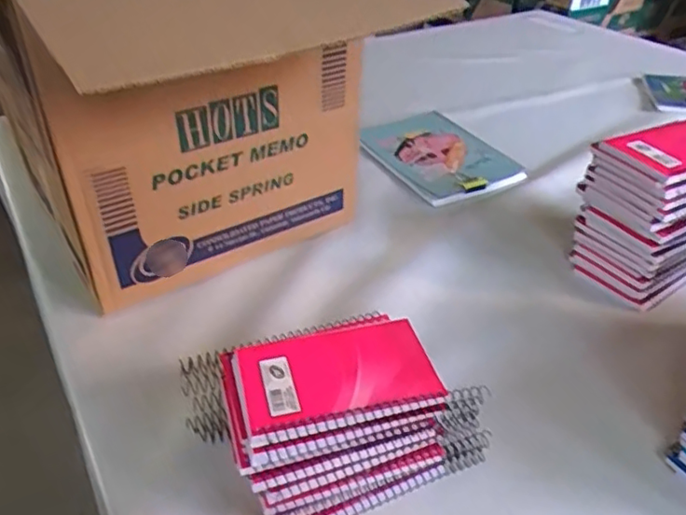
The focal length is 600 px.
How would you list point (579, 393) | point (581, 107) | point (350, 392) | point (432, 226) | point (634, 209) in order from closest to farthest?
1. point (350, 392)
2. point (579, 393)
3. point (634, 209)
4. point (432, 226)
5. point (581, 107)

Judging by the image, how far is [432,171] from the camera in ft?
2.665

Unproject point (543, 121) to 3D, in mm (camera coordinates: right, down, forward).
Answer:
(342, -231, 1020)

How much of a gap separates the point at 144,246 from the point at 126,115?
18.6cm

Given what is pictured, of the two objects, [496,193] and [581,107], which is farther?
[581,107]

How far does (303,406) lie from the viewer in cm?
38.3

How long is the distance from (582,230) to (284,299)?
12.62 inches

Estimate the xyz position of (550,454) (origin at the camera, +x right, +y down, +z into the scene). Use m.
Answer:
(0.160, 0.152, 0.461)

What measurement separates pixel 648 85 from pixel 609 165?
59.2 centimetres

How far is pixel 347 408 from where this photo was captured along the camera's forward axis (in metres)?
0.386

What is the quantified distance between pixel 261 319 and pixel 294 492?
9.05 inches

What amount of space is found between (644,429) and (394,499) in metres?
0.214

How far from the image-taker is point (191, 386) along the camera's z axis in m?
0.446

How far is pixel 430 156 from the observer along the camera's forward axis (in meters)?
0.853

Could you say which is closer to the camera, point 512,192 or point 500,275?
point 500,275

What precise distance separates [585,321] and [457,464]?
224 mm

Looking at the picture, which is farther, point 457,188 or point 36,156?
point 457,188

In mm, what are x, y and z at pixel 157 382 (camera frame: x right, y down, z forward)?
(-155, 104, 501)

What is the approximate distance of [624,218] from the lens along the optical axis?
584mm

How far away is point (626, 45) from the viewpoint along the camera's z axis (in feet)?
4.507

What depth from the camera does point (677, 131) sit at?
607mm

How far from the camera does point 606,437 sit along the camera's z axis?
47.6 centimetres

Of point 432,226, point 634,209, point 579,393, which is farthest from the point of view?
point 432,226
